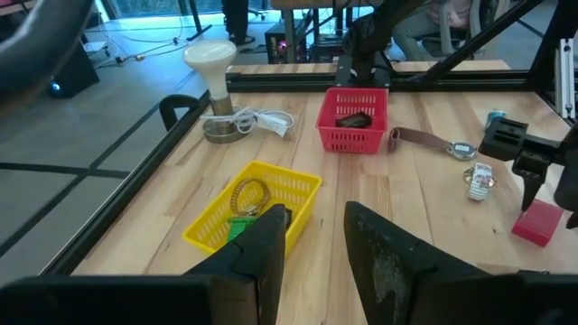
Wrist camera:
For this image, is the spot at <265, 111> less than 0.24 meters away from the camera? Nope
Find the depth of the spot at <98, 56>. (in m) 3.988 meters
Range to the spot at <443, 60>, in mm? 633 millimeters
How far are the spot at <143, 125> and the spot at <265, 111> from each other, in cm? 221.6 centimeters
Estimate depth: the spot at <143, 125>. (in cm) 244.2 centimeters
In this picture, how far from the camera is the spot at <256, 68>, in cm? 87.0 centimeters
